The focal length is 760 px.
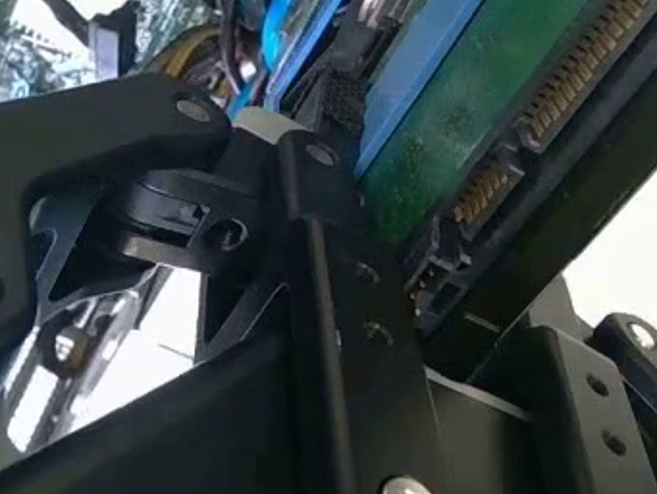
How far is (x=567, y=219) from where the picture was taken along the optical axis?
0.10m

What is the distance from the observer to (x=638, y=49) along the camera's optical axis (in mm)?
85

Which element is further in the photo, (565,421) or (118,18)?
(118,18)

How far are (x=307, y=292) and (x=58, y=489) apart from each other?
34 mm

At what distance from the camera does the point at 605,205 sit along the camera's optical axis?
0.10m

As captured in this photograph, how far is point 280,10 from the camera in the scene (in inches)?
10.25

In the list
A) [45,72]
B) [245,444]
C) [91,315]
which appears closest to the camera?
[245,444]

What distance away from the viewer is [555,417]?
3.54 inches

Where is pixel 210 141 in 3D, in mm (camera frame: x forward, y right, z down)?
(104, -16, -14)

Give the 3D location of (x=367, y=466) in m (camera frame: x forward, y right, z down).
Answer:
(0.068, 0.003, 0.019)

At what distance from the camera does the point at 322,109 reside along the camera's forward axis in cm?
13.6

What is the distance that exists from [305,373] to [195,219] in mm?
34

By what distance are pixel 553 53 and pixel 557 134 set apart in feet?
0.03

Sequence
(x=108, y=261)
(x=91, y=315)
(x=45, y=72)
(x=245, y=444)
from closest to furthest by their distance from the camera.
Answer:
(x=245, y=444) < (x=108, y=261) < (x=45, y=72) < (x=91, y=315)

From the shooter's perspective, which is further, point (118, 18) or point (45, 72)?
point (45, 72)

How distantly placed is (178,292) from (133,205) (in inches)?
6.69

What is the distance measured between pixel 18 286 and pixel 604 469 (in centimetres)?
6.2

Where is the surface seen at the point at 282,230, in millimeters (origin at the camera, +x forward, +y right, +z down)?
(100, -6, -2)

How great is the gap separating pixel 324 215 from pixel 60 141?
3.3cm

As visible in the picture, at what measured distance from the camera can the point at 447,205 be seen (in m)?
0.10

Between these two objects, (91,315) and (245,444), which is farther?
(91,315)

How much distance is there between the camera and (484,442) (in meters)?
0.09

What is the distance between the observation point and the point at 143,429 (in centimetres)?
7.0
